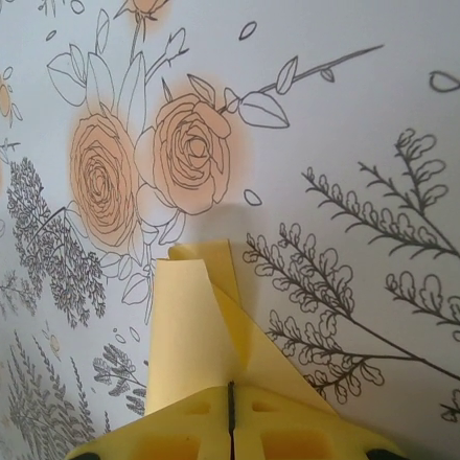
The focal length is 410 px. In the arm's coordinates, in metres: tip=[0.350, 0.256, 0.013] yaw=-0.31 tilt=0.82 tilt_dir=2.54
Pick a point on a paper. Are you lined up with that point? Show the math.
Paper: at (187, 324)
Spot straight below the gripper: (239, 400)
Offset right in the picture ≈ -0.007 m
Offset up in the picture ≈ 0.020 m
Picture right, in the arm's axes = (cos(yaw), sin(yaw)) = (cos(-0.31), sin(-0.31)) = (0.952, -0.305)
Picture up, in the arm's axes = (-sin(yaw), cos(yaw)) = (0.305, 0.952)
Move = offset right · picture right + offset up · picture up = -0.007 · (0.952, -0.305) + 0.020 · (0.305, 0.952) = (-0.001, 0.021) m
Goal = tip + move = (0.350, 0.256) + (-0.001, 0.021) = (0.349, 0.277) m
Distance to move = √((-0.001)² + 0.021²) = 0.021 m
Lined up (within 0.02 m)? 0.021 ≥ 0.02, so no
